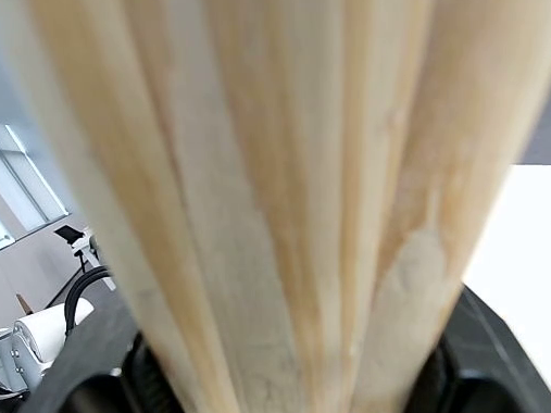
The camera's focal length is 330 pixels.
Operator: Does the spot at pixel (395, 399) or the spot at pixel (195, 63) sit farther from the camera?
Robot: spot at pixel (395, 399)
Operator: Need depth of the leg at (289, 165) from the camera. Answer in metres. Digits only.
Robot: 0.042
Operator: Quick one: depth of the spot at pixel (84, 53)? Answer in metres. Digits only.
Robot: 0.039
